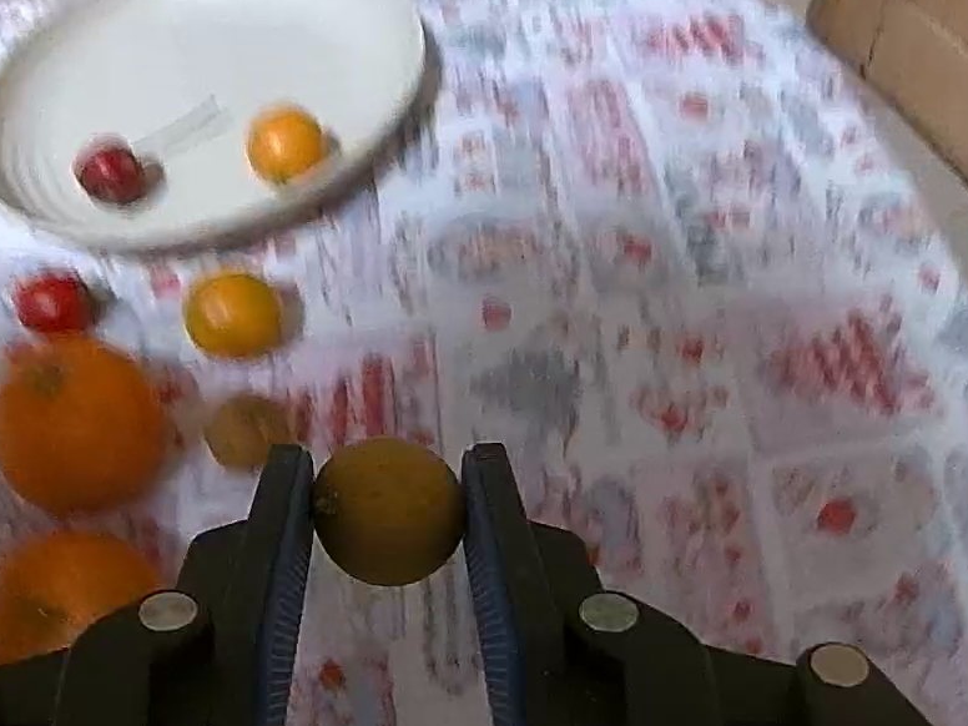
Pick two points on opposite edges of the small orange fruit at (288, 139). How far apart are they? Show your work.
Actual size ≈ 2.7 cm
Opposite edges: (250, 159), (319, 124)
Apparent size = √((319 - 250)² + (159 - 124)²) = 77 px
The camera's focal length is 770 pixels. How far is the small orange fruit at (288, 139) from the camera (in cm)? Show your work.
Distance = focal length × actual size / apparent size = 770 × 2.7 / 77 = 27.0 cm
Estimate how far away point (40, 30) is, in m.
0.331
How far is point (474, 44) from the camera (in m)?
0.328
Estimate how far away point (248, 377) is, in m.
0.235
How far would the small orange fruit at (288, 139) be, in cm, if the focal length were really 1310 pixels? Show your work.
Distance = focal length × actual size / apparent size = 1310 × 2.7 / 77 = 45.9 cm
